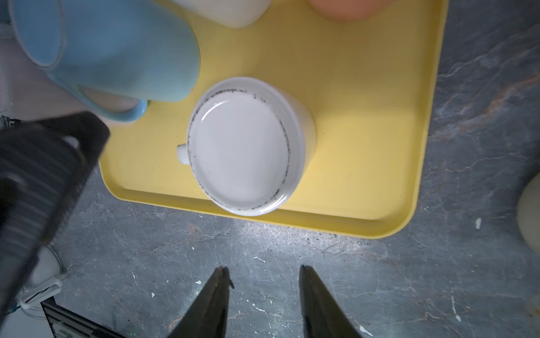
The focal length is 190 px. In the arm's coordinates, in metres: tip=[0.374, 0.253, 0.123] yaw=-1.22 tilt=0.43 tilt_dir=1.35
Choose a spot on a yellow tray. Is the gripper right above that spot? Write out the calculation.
Yellow tray: at (359, 71)
Spot straight below the gripper: (300, 195)
Error right in the picture ~ 0.042 m
Error up in the picture ~ 0.107 m
Picture right, in the arm's axes = (cos(yaw), sin(yaw)) = (cos(-1.22), sin(-1.22)) = (0.344, -0.939)
Picture up, in the arm's axes = (-sin(yaw), cos(yaw)) = (0.939, 0.344)
Move = error right * picture right + error up * picture up = 0.042 * (0.344, -0.939) + 0.107 * (0.939, 0.344) = (0.115, -0.003) m
New position = tip + move = (0.374, 0.253) + (0.115, -0.003) = (0.489, 0.250) m
Length of the move = sqrt(0.115**2 + (-0.003)**2) = 0.115 m
Lined up (within 0.02 m)? 0.115 >= 0.02, so no
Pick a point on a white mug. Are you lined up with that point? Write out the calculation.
White mug: at (233, 13)
Spot straight below the gripper: (300, 195)
Error right in the picture ~ -0.051 m
Error up in the picture ~ 0.144 m
Picture right, in the arm's axes = (cos(yaw), sin(yaw)) = (cos(-1.22), sin(-1.22)) = (0.344, -0.939)
Picture up, in the arm's axes = (-sin(yaw), cos(yaw)) = (0.939, 0.344)
Move = error right * picture right + error up * picture up = -0.051 * (0.344, -0.939) + 0.144 * (0.939, 0.344) = (0.118, 0.097) m
New position = tip + move = (0.374, 0.253) + (0.118, 0.097) = (0.492, 0.350) m
Length of the move = sqrt(0.118**2 + 0.097**2) = 0.153 m
Lined up (within 0.02 m)? 0.153 >= 0.02, so no
